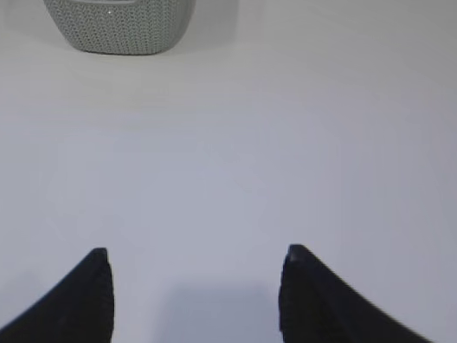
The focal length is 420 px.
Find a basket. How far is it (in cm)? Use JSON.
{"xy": [117, 12], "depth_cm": 41.5}
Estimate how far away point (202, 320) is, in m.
0.316
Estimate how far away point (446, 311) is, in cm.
32.0
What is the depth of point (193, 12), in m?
0.521
